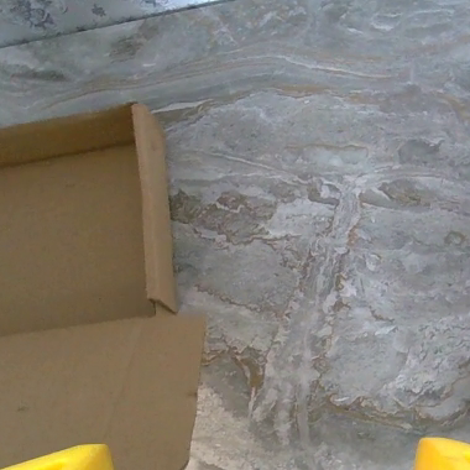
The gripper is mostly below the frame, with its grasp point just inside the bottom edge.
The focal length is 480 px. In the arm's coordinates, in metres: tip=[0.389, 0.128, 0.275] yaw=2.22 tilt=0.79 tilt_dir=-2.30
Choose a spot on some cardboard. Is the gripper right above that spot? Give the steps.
Cardboard: pixel (16, 250)
Going straight down, the gripper lands at: (335, 451)
Error right in the image ≈ -0.256 m
Error up in the image ≈ 0.165 m
Image right, in the arm's axes = (cos(yaw), sin(yaw)) = (cos(2.22), sin(2.22)) = (-0.605, 0.797)
Image up, in the arm's axes = (-sin(yaw), cos(yaw)) = (-0.797, -0.605)
Move = error right × image right + error up × image up = -0.256 × (-0.605, 0.797) + 0.165 × (-0.797, -0.605) = (0.023, -0.304) m
Goal = tip + move = (0.389, 0.128) + (0.023, -0.304) = (0.412, -0.176) m
Distance to move = √(0.023² + (-0.304)²) = 0.305 m
Lined up (within 0.02 m)? 0.305 ≥ 0.02, so no
